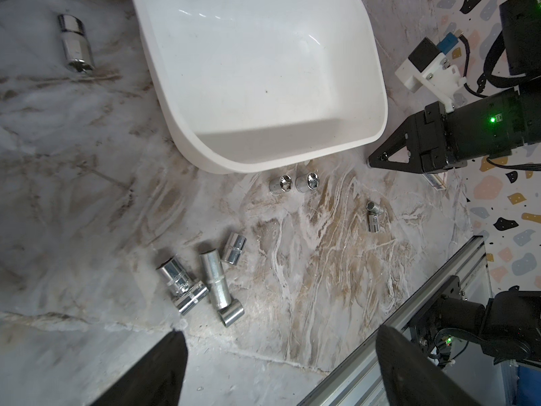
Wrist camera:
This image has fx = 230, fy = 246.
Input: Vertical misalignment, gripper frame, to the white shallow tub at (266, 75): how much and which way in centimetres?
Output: Up by 10.0 cm.
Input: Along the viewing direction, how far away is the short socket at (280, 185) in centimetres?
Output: 23.9 cm.
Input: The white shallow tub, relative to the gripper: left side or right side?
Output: Left.
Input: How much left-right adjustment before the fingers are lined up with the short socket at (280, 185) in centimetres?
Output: Left by 0.2 cm.
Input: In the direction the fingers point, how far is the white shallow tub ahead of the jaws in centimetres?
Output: 22.6 cm.
